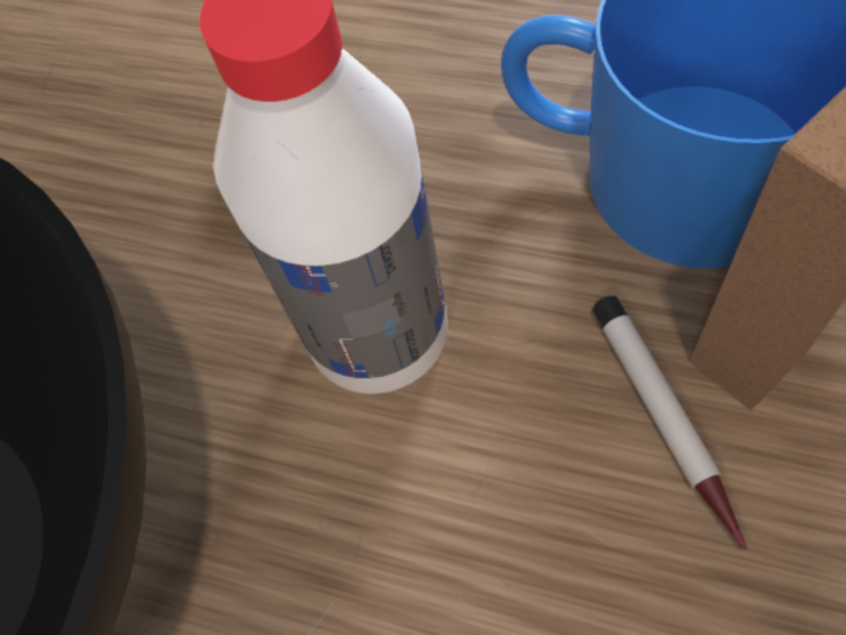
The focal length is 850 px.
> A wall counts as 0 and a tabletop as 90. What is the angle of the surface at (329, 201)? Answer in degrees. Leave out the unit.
25
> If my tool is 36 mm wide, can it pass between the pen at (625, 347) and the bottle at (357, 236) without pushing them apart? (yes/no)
yes
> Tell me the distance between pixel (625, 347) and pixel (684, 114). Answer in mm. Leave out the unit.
113
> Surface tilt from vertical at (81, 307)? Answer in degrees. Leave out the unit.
28
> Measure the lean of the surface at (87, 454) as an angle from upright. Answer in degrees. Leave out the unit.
46
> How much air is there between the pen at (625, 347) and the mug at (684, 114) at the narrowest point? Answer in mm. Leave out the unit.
25
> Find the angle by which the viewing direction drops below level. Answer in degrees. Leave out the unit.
63
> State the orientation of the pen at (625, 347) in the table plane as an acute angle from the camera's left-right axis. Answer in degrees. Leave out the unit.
68
